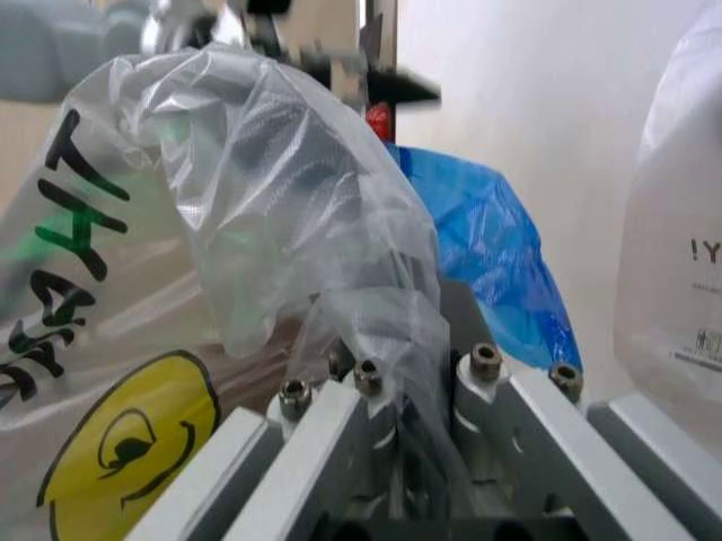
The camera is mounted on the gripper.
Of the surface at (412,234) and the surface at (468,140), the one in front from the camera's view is the surface at (412,234).
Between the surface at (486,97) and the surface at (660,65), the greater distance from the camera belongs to the surface at (486,97).
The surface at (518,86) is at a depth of fifty-two centimetres.
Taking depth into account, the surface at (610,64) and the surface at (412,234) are forty-one centimetres apart.
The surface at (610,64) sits thirty-nine centimetres from the camera.
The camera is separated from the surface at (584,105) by forty-two centimetres.
